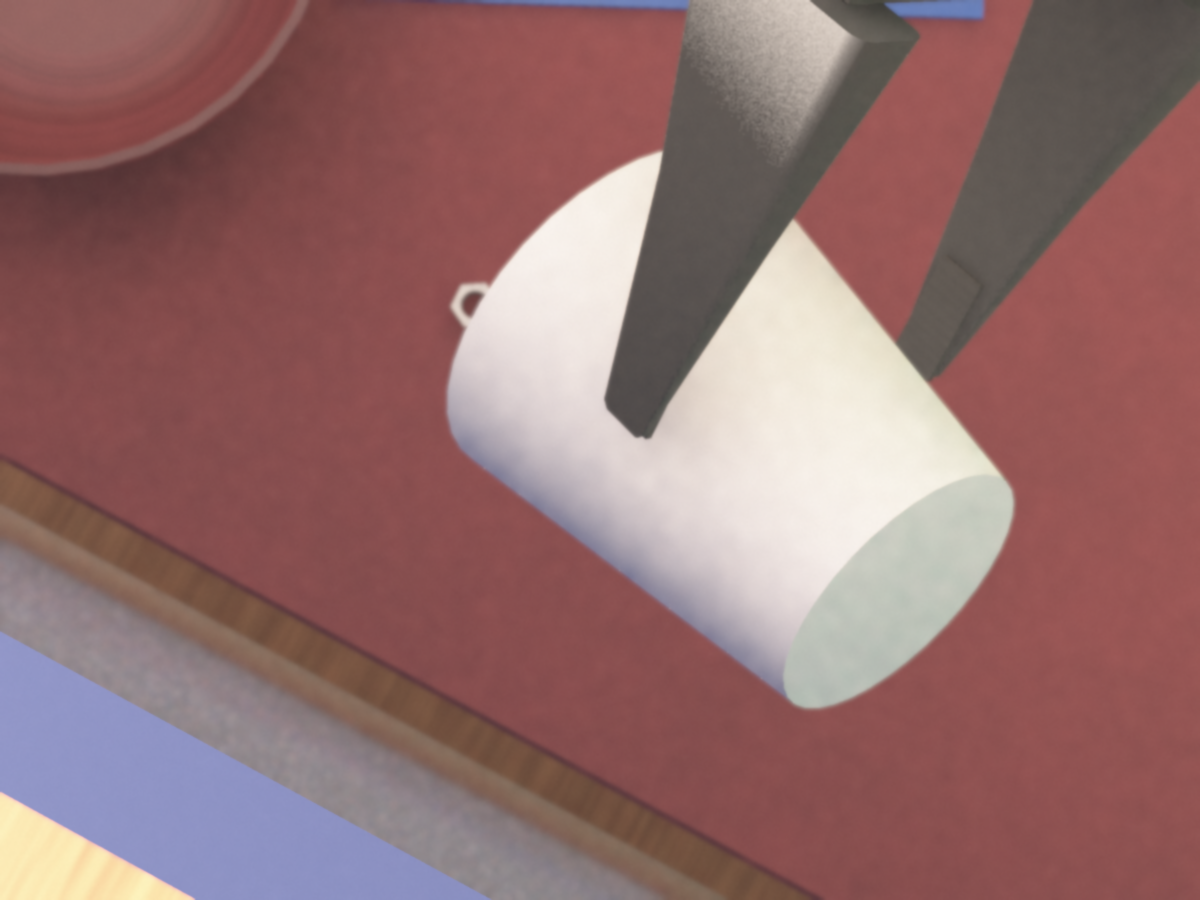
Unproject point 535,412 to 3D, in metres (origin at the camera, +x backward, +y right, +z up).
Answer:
(-0.552, -0.014, 0.008)

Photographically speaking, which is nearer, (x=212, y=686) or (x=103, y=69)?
(x=212, y=686)

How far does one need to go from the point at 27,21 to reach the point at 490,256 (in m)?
0.163

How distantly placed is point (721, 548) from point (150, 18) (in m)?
0.374

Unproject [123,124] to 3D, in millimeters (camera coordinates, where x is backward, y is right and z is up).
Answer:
(-807, -146, 100)

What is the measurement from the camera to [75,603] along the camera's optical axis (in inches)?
24.85

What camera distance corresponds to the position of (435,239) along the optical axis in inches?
32.41

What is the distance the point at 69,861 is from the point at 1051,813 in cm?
75.2

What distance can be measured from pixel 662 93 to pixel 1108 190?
0.468 feet

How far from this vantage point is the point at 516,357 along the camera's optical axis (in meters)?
0.552

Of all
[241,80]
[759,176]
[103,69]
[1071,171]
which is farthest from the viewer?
[103,69]

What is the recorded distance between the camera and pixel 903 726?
0.804 m

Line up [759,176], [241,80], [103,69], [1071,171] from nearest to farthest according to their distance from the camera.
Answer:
[759,176] < [1071,171] < [241,80] < [103,69]

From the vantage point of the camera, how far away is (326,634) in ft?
2.655

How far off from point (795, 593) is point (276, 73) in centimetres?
36.9

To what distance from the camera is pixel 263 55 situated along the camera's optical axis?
78.6 cm

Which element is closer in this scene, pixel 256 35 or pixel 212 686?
pixel 212 686

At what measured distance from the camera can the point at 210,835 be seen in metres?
0.377

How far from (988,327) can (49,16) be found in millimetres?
309

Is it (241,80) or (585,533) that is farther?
(241,80)

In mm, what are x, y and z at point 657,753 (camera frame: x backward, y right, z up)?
(-803, 18, -92)

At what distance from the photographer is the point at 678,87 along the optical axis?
488mm

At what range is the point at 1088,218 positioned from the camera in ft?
2.703
